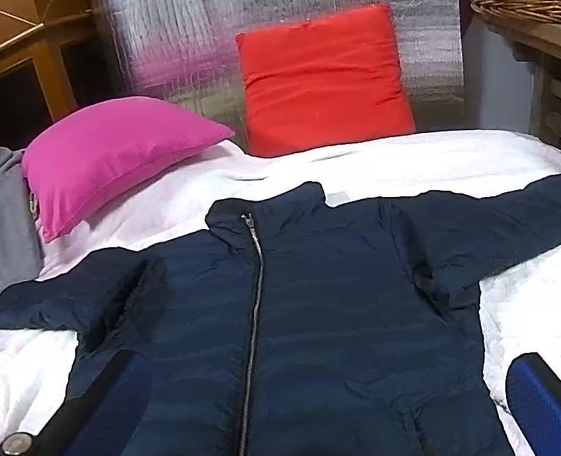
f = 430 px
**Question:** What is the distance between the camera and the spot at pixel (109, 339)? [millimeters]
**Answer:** ~516mm

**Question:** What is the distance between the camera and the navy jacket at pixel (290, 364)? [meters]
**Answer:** ~0.420m

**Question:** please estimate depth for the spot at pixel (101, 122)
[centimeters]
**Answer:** ~77.8cm

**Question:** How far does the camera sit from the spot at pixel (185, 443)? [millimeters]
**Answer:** ~367mm

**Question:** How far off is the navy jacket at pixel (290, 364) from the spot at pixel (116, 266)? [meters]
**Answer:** ~0.300m

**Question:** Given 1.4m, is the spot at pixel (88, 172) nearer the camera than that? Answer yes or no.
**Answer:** yes

